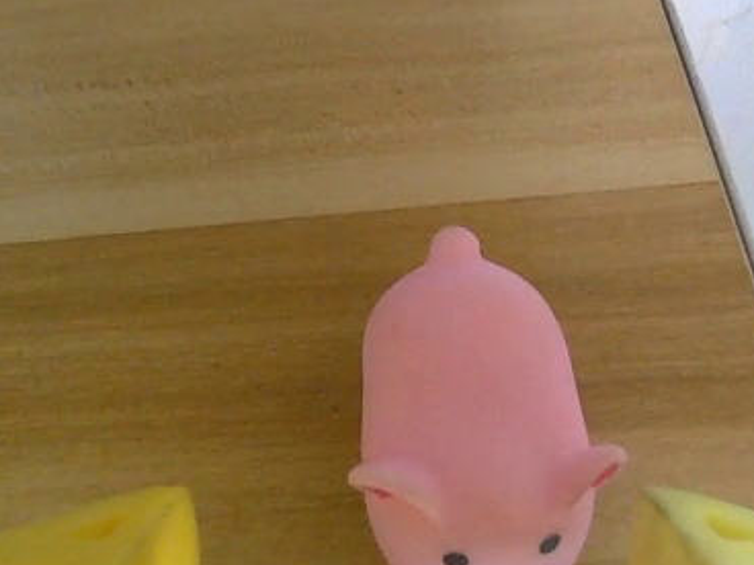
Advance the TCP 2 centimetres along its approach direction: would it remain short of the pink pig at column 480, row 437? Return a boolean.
false
